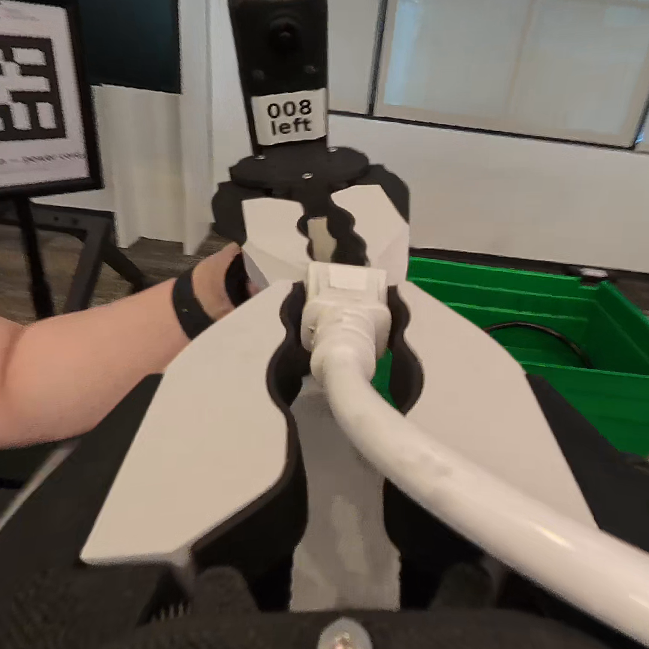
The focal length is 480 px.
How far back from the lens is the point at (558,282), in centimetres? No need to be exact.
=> 57 cm
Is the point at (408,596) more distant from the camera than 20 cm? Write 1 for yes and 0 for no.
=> 1
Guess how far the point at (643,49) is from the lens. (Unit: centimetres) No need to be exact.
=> 245 cm
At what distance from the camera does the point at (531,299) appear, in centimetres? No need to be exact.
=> 58 cm
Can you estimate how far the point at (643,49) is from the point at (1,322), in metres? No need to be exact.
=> 3.19 m
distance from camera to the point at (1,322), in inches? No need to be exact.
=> 16 in
